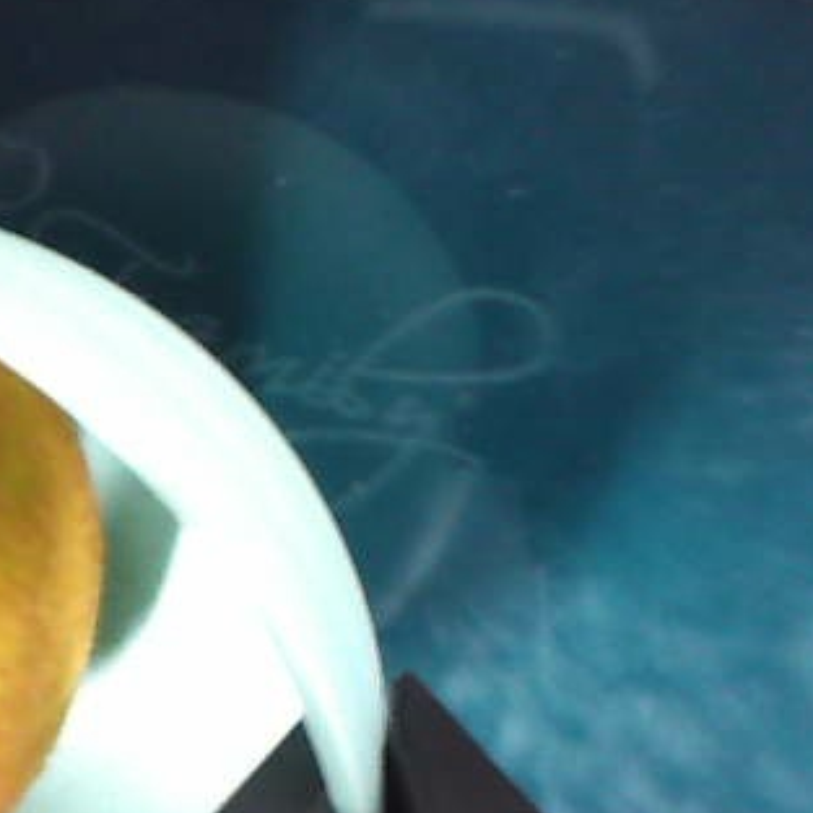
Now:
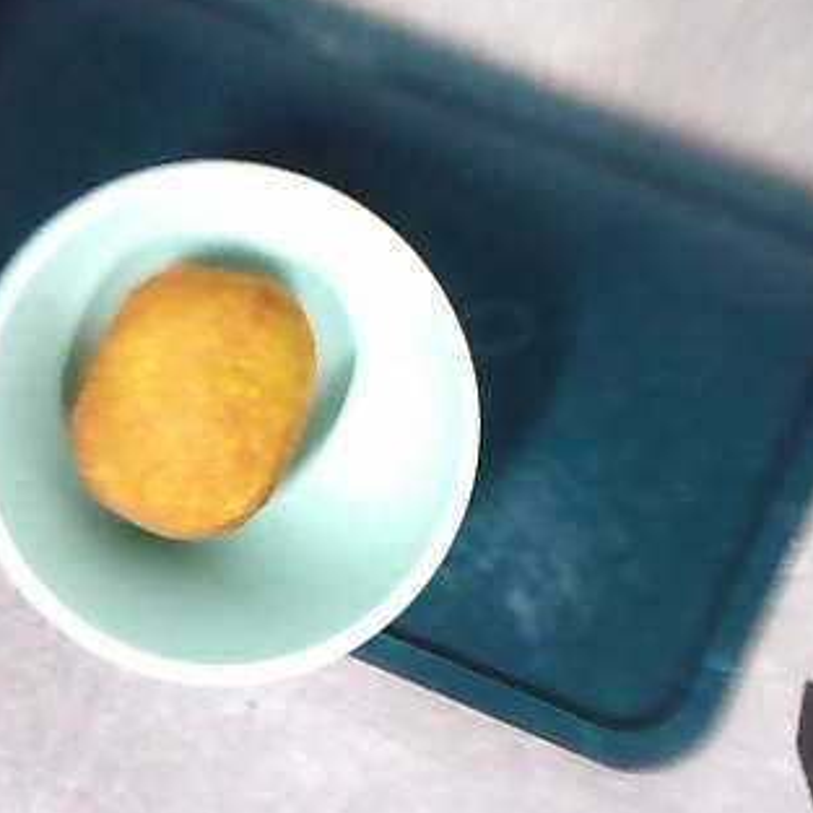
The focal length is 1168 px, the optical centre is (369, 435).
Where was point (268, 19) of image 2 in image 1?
out of view
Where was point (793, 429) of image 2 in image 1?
out of view
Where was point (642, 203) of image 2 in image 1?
[776, 49]
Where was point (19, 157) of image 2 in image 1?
out of view
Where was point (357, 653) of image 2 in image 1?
out of view
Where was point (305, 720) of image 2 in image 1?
out of view
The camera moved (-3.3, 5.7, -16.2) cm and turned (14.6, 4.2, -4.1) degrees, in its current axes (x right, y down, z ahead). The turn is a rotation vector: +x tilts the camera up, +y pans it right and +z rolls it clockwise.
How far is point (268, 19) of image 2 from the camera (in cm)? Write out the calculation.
Match in image 1: out of view, so can't triangulate
Estimated depth ≈ 31.8 cm
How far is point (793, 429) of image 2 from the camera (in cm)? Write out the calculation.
Match in image 1: out of view, so can't triangulate
Estimated depth ≈ 31.5 cm
